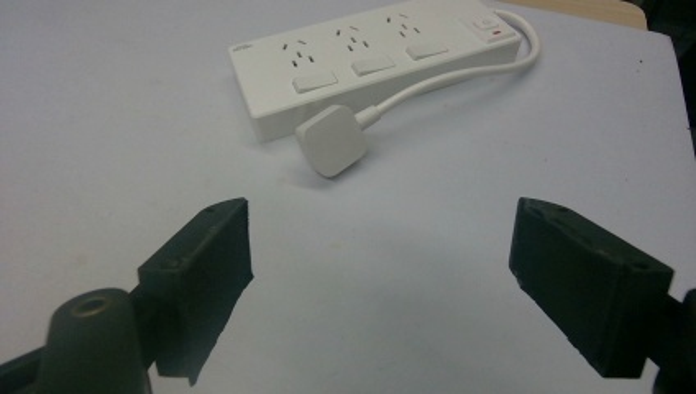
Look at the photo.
Need depth of the power strip @ (x=368, y=63) from the camera. (in inches) Roughly is fine. Tell me briefly.
The camera is 10 in from the power strip @ (x=368, y=63).

Need depth of the surface at (x=488, y=366) from the camera. (in inches) Roughly is fine. Tell me briefly.
The camera is 7 in from the surface at (x=488, y=366).

Need depth of the plug @ (x=330, y=140) from the camera. (in inches) Roughly is fine. Tell me briefly.
The camera is 8 in from the plug @ (x=330, y=140).

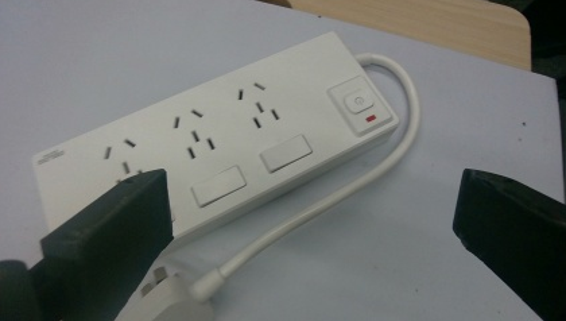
Need depth of the surface at (x=504, y=131) from the camera. (in inches) Roughly is fine. Tell me briefly.
The camera is 8 in from the surface at (x=504, y=131).

Need depth of the surface at (x=333, y=77) from the camera. (in inches) Roughly is fine. Tell me briefly.
The camera is 8 in from the surface at (x=333, y=77).

Need depth of the white plug @ (x=159, y=302) from the camera. (in inches) Roughly is fine. Tell me briefly.
The camera is 5 in from the white plug @ (x=159, y=302).

